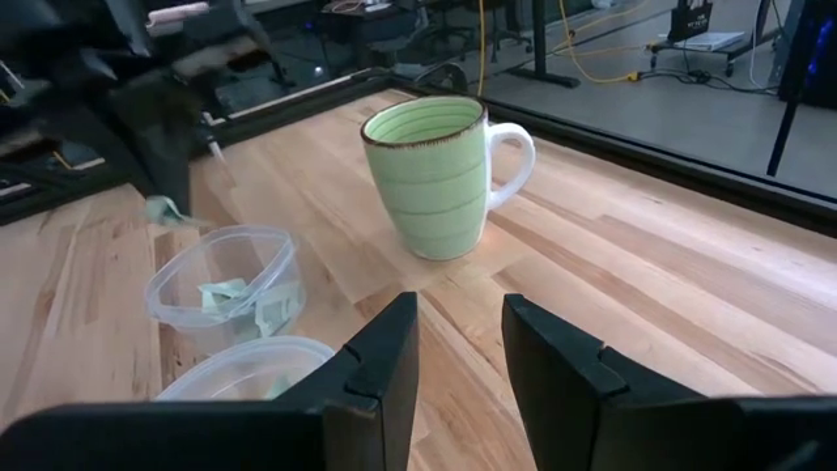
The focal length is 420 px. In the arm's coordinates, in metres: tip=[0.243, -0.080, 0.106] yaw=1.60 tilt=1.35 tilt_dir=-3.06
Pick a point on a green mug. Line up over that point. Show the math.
Green mug: at (432, 177)
Where the gripper would land: below the picture
Offset right in the picture: about -0.017 m
Offset up in the picture: about 0.177 m
Picture right, in the arm's axes = (cos(yaw), sin(yaw)) = (cos(1.60), sin(1.60)) = (-0.029, 1.000)
Picture up, in the arm's axes = (-sin(yaw), cos(yaw)) = (-1.000, -0.029)
Move = offset right * picture right + offset up * picture up = -0.017 * (-0.029, 1.000) + 0.177 * (-1.000, -0.029) = (-0.177, -0.022) m
Target = tip + move = (0.243, -0.080) + (-0.177, -0.022) = (0.066, -0.102) m
Distance to move = sqrt((-0.177)^2 + (-0.022)^2) = 0.178 m
Lined up to begin with (within 0.02 m)? 0.178 >= 0.02, so no
